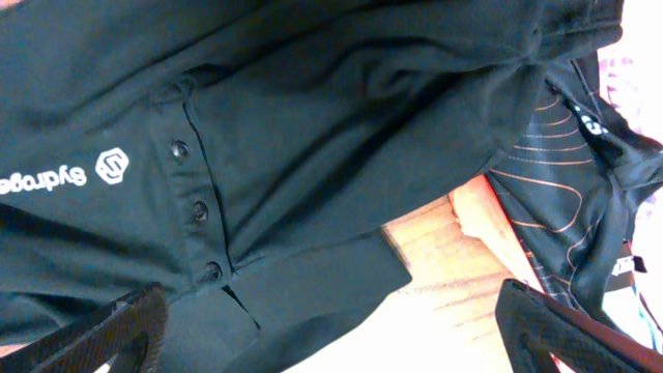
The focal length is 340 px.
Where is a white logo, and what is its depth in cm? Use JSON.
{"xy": [114, 160], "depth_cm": 22.4}
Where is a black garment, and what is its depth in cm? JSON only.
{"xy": [254, 124], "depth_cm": 23.0}
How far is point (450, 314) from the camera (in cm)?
25.9
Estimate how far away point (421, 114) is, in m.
0.207
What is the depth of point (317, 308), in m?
0.246
